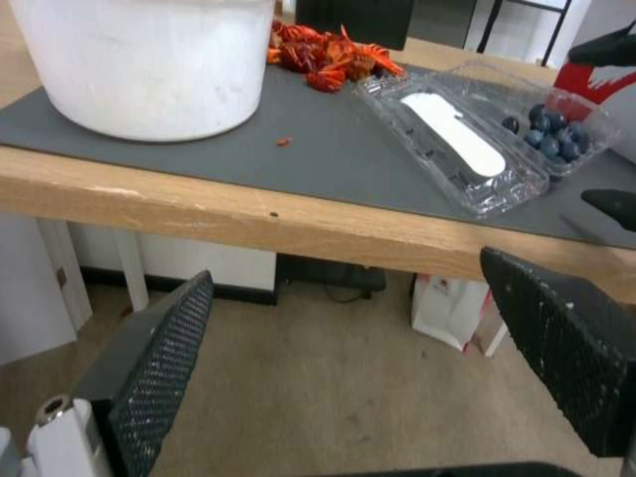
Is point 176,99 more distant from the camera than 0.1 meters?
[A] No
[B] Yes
B
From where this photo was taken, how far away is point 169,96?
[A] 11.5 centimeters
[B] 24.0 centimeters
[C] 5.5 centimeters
B
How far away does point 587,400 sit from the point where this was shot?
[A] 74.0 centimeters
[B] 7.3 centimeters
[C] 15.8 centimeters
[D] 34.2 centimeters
B
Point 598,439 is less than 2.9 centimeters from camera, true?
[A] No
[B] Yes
A
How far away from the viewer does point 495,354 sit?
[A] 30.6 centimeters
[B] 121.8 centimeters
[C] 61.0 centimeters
B
